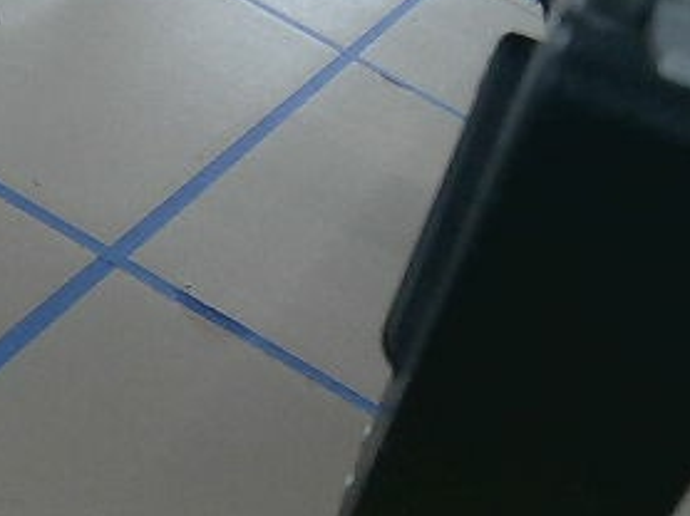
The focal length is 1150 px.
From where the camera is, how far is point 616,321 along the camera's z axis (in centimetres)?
9.3

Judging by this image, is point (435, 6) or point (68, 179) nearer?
point (68, 179)

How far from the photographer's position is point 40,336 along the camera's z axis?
1.577ft

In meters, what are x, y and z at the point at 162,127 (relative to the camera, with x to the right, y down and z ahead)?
(-0.107, -0.076, 0.675)

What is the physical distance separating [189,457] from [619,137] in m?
0.393

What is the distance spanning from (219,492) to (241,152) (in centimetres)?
28.7

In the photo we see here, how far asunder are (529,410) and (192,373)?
41.6cm

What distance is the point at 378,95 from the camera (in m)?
0.853

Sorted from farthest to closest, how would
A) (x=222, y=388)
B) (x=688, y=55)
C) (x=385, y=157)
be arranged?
(x=385, y=157), (x=222, y=388), (x=688, y=55)

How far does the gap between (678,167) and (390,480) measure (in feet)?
0.130

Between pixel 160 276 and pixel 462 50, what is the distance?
0.534 metres

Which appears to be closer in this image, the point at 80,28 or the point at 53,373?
the point at 53,373

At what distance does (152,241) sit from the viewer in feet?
1.890

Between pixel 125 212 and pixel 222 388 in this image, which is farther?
pixel 125 212

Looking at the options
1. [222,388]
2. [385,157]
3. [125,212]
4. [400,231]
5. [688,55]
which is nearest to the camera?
[688,55]

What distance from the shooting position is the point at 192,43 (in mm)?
787

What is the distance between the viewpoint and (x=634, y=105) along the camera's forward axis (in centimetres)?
8.8

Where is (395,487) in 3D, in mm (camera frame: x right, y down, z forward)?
(5, 22, 108)

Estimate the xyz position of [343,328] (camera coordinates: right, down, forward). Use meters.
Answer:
(-0.001, 0.036, 0.586)

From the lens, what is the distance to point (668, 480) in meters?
0.099

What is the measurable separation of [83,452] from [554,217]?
373 mm

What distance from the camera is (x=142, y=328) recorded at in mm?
515

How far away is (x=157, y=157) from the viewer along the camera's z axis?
2.111ft
